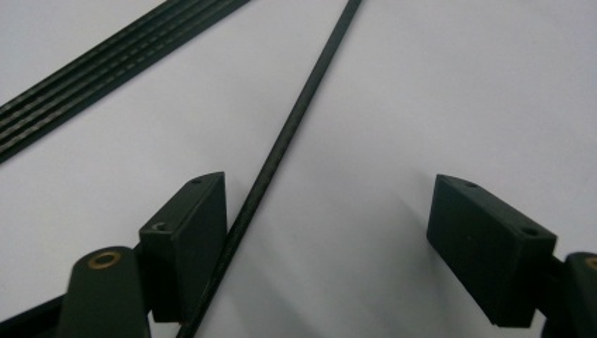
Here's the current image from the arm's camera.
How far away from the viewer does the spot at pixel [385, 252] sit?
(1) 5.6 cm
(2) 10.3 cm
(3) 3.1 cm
2
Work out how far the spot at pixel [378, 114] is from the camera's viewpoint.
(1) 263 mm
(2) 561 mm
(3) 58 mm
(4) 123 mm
4
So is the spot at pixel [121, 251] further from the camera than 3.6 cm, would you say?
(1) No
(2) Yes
2
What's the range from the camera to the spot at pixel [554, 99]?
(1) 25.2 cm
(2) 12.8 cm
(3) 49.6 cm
2
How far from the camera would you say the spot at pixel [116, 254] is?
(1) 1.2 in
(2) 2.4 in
2
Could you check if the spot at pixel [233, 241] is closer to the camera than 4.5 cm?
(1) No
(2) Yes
1
